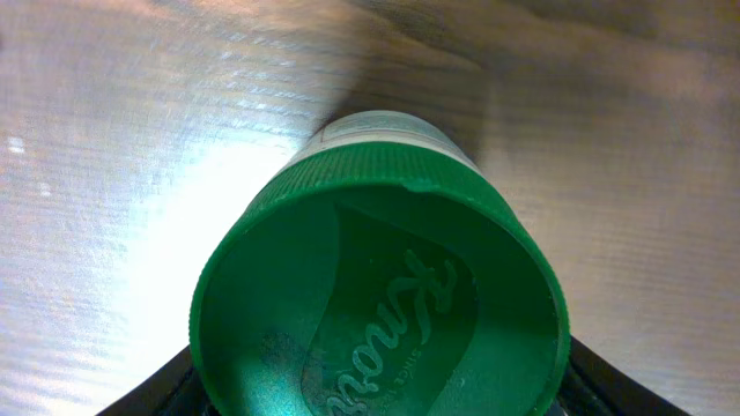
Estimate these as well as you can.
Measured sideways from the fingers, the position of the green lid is 0.3 cm right.
